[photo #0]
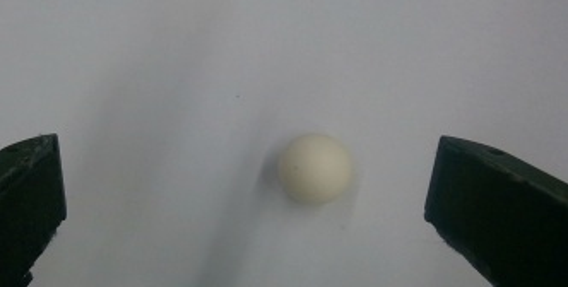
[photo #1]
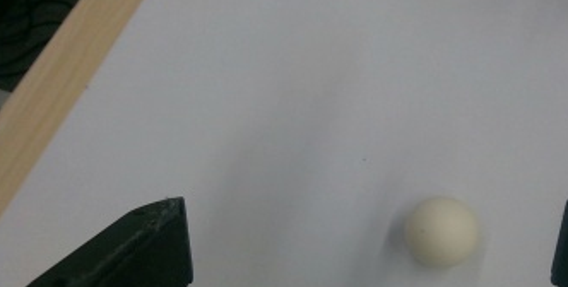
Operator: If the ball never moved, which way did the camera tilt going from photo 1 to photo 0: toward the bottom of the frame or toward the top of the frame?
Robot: toward the bottom of the frame
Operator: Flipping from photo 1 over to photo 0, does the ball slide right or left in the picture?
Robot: left
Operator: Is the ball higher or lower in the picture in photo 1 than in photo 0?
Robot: lower
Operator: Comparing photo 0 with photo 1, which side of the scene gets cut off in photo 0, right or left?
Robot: left
